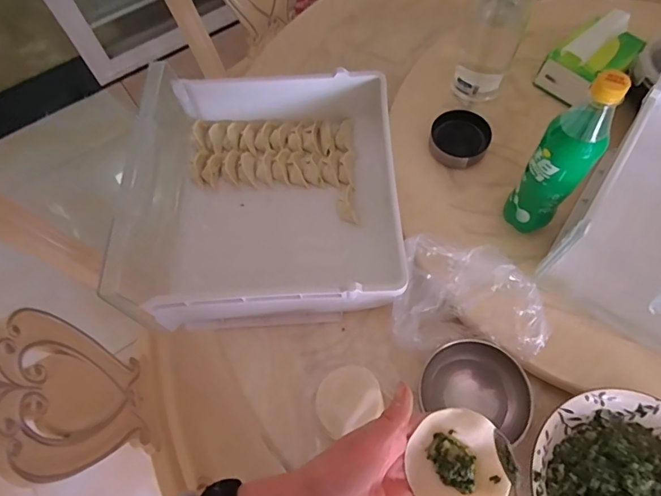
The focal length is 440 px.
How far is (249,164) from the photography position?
690mm

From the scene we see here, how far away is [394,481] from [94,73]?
2208 millimetres

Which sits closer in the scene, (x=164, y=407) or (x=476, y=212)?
(x=476, y=212)

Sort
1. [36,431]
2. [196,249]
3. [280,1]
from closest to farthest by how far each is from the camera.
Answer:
[36,431], [196,249], [280,1]

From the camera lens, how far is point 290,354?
57.7cm

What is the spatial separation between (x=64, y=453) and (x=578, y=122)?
0.72 m

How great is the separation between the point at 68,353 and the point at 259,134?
0.43m

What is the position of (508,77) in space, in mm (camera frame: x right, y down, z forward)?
(294, -281, 722)

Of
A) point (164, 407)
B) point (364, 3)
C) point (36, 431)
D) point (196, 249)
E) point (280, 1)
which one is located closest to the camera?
point (36, 431)

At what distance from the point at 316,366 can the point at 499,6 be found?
0.54m

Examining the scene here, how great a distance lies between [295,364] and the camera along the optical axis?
570 millimetres

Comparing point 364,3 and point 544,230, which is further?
point 364,3

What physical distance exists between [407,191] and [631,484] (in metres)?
0.42

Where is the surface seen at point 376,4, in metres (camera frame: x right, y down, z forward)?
(0.093, -0.491, 0.886)

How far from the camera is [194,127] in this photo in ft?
2.39

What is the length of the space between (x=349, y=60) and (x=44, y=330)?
0.66 m

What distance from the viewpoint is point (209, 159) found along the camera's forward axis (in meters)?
0.70

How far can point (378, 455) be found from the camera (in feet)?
1.02

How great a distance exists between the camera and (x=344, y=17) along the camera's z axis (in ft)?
2.86

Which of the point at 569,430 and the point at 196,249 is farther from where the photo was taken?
the point at 196,249

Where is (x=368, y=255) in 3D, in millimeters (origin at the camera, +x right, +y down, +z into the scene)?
(58, 12, 669)

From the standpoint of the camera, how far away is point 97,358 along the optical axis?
0.69 metres

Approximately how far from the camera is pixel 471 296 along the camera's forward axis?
0.53 m
